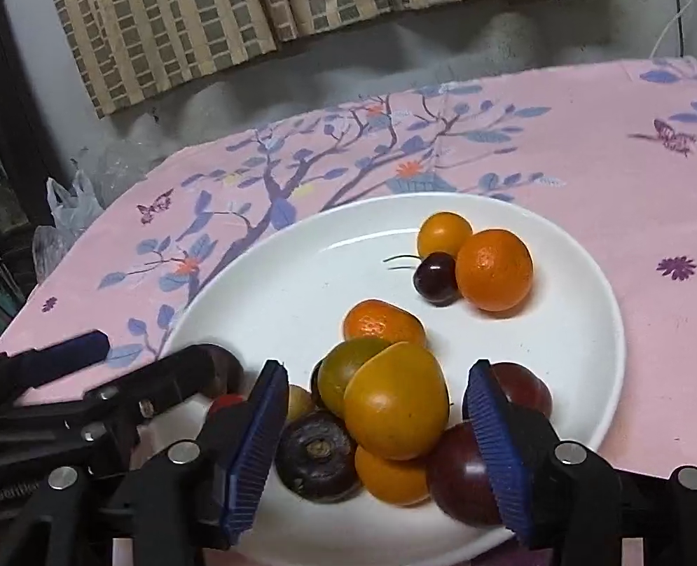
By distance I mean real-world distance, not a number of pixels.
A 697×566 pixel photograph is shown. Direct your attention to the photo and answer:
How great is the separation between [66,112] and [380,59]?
113.8cm

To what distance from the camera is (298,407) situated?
0.20m

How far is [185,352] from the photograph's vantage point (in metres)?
0.15

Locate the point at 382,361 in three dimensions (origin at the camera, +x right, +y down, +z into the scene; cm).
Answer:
(1.1, 2.7, 14.5)

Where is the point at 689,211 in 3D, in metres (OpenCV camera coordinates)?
(0.244, -0.049, 0.236)

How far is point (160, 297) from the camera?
37.1 centimetres

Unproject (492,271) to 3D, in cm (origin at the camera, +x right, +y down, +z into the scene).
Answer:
(7.5, -0.6, 21.8)

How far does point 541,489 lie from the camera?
0.07m

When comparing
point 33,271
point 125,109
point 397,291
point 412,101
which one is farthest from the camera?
point 33,271

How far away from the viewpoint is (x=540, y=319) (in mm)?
220

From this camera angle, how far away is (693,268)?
0.663ft

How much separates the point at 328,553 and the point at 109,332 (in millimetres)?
301

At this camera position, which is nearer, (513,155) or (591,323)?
(591,323)

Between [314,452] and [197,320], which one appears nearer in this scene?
[314,452]

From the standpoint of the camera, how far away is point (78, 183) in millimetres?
1126

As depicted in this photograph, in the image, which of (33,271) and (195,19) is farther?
(33,271)

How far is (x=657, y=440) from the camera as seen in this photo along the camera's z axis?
5.81 inches

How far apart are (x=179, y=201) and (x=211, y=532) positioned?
20.32 inches

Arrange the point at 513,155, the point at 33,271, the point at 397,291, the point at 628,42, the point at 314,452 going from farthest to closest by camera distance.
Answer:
the point at 33,271 → the point at 628,42 → the point at 513,155 → the point at 397,291 → the point at 314,452

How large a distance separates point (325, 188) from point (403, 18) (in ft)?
2.32

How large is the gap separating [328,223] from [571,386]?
20.7 centimetres

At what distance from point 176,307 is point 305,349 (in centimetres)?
15.0

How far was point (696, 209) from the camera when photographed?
234 mm
